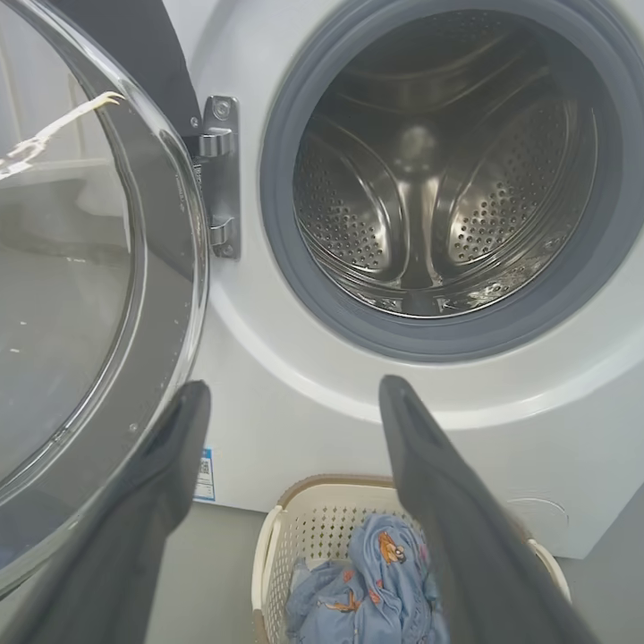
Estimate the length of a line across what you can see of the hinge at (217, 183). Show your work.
True size: about 13.9 cm
Opposite edges: (215, 96), (219, 257)
Size in pixels = sqrt((219 - 215)^2 + (257 - 96)^2) = 161 px
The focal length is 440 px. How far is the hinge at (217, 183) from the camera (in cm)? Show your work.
Depth = focal length * true size / size in pixels = 440 * 13.9 / 161 = 38.0 cm
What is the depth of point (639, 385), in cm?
42.0
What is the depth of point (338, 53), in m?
0.33
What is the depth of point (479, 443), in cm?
47.9
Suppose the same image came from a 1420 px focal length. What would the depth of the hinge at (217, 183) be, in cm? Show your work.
Depth = focal length * true size / size in pixels = 1420 * 13.9 / 161 = 122.6 cm
